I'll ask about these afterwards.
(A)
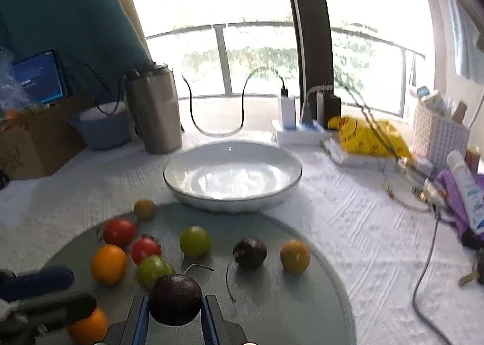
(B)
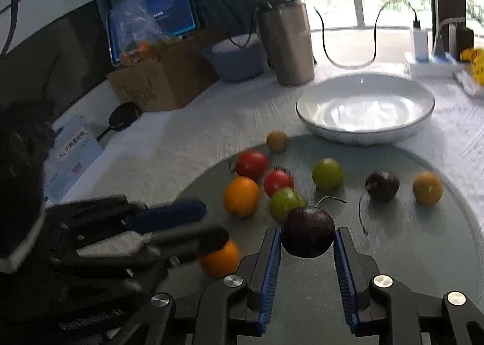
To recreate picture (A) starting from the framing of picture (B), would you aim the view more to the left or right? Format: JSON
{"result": "right"}
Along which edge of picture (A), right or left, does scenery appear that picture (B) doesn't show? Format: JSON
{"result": "right"}
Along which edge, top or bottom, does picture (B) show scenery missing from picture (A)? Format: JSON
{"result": "bottom"}
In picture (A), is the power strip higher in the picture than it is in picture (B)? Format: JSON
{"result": "no"}
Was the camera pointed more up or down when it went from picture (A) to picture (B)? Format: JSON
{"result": "down"}
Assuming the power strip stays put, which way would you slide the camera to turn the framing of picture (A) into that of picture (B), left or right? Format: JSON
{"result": "left"}
